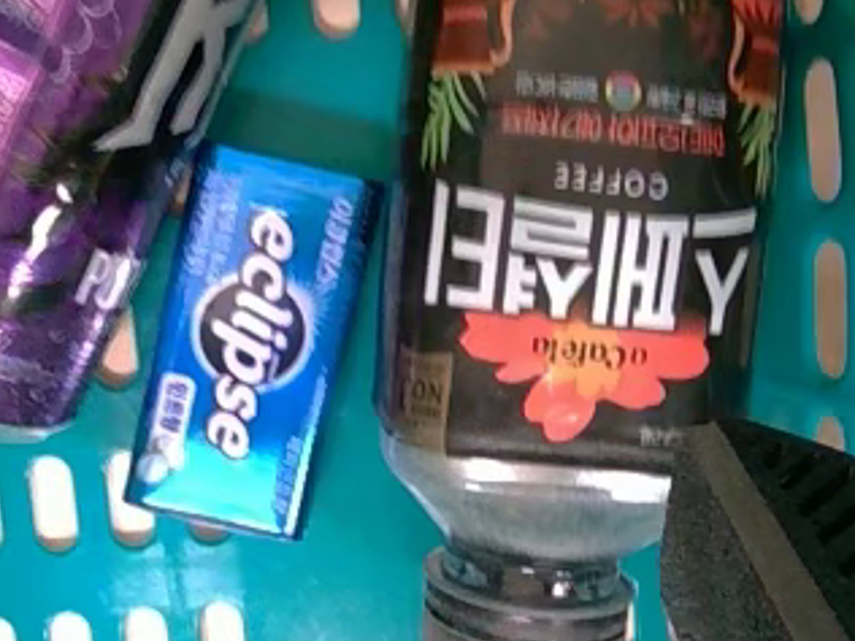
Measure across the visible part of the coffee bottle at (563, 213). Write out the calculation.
Physical size ≈ 6.2 cm
Edge pixels: (389, 195), (758, 234)
Size in the image = √((758 − 389)² + (234 − 195)²) = 371 px
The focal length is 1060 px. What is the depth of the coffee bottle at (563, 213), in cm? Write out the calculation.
Distance from the camera = focal length × physical size ÷ size in the image = 1060 × 6.2 ÷ 371 = 17.7 cm
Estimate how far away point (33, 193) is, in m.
0.177
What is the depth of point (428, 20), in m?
0.179
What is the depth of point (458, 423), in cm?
17.4
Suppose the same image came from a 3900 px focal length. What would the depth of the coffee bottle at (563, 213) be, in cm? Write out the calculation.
Distance from the camera = focal length × physical size ÷ size in the image = 3900 × 6.2 ÷ 371 = 65.2 cm
